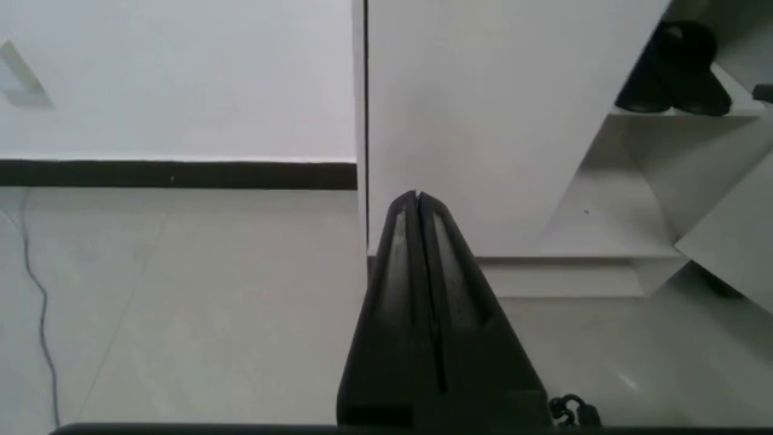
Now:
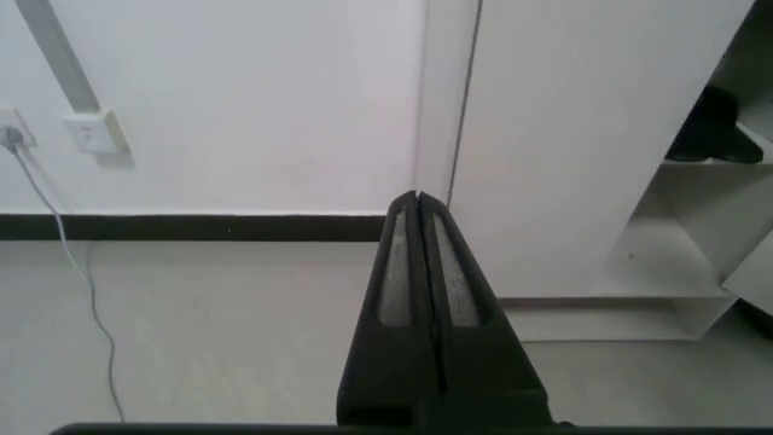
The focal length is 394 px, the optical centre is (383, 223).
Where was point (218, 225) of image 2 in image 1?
[156, 172]
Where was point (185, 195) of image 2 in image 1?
[115, 140]
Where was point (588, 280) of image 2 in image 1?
[531, 239]
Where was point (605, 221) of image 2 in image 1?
[545, 179]
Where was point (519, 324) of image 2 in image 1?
hidden
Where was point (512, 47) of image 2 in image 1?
out of view
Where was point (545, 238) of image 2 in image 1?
[479, 196]
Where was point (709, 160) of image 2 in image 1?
[671, 110]
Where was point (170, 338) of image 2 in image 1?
[106, 291]
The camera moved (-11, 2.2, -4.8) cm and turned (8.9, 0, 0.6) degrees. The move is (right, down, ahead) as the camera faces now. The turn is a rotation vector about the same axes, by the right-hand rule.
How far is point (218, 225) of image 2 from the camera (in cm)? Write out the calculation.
Match in image 1: (156, 172)
Lens distortion: small
Corrected for the turn = (156, 172) rotated by (-8.9, 0, -0.6) degrees = (157, 236)
Parallax in x = 157 − 218 = -61 px
Pixels from centre = 157 − 383 = -226 px
Depth = (focal length × move right − pixels from centre × move ahead) ÷ parallax = (394 × (-11) − (-226) × (-4.8)) ÷ (-61) = (-4334 − 1084.8) ÷ (-61) = -5418.8 ÷ (-61) = 88.8 cm
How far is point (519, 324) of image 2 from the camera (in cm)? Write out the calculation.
Match in image 1: hidden, so can't triangulate
Depth ≈ 78.0 cm
